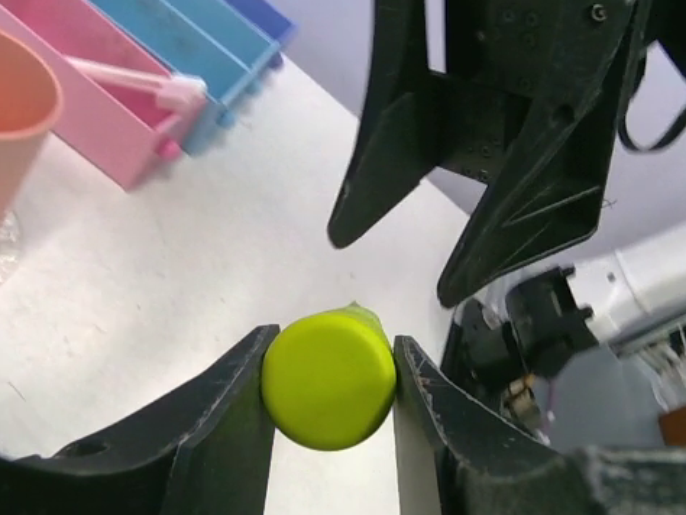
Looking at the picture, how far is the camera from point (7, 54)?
1.083ft

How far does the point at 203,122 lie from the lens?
52.4cm

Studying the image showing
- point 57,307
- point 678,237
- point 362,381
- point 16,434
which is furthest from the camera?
point 678,237

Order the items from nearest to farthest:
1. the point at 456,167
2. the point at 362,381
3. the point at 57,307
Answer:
the point at 362,381, the point at 456,167, the point at 57,307

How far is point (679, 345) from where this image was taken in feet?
3.241

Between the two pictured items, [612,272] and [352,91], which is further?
[352,91]

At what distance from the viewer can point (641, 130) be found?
713 mm

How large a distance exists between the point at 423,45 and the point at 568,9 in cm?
6.8

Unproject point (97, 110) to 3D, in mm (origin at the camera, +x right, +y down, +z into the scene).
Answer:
(-188, -112, 442)

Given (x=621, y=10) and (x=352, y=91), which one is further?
(x=352, y=91)

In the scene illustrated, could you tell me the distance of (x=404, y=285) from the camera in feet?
2.094

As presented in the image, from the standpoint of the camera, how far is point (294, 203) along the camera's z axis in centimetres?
60.6

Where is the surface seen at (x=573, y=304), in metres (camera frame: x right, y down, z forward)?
(0.212, 0.043, 0.516)

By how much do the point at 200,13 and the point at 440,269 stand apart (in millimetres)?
396

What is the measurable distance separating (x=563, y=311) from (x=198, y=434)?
49.3cm

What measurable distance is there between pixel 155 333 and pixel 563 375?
540 millimetres

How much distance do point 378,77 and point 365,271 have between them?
0.377 m

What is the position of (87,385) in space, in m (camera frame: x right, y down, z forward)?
(-0.168, 0.084, 0.373)

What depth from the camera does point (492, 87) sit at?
0.246 m

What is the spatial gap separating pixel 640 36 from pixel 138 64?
417mm

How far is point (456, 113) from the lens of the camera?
0.267m

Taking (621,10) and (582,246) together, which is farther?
(582,246)

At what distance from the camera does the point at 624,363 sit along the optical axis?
0.864 m
